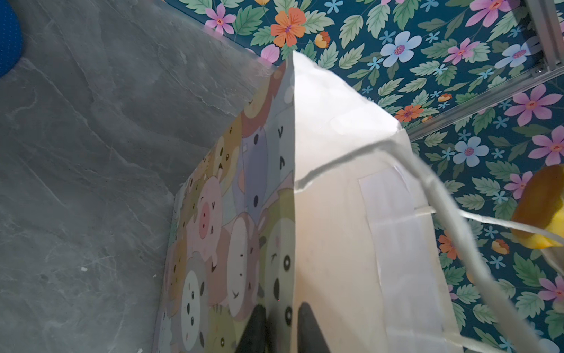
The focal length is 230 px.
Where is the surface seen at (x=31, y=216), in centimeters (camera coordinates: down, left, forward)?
(3.9, 25.8, 24.0)

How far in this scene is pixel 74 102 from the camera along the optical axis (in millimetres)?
294

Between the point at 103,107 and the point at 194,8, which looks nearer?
the point at 103,107

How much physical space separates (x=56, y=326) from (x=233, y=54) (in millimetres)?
466

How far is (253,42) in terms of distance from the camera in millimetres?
516

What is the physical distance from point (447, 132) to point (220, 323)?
888 millimetres

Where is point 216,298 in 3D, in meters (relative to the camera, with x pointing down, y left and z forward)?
(0.069, 0.039, 0.139)

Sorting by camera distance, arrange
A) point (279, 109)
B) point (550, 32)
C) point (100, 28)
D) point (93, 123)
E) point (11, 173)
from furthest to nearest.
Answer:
point (550, 32) → point (100, 28) → point (93, 123) → point (11, 173) → point (279, 109)

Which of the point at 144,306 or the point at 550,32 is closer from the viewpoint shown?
the point at 144,306

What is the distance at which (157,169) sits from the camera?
1.067 feet

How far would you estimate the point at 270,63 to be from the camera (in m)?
0.547

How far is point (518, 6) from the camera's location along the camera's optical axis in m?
0.465

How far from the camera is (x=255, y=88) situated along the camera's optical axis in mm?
486

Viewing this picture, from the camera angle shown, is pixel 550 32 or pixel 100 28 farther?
pixel 550 32

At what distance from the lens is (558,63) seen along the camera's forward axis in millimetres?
555

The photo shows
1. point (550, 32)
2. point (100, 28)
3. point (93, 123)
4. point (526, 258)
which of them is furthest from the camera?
point (526, 258)

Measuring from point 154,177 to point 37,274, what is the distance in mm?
145

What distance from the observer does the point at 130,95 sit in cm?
33.7

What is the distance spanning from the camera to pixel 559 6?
46.2 cm

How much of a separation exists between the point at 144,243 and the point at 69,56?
0.247 m

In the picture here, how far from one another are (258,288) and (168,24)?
0.466m

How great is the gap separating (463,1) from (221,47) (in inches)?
18.94

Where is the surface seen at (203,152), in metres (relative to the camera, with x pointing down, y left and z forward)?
(-0.036, 0.125, 0.374)
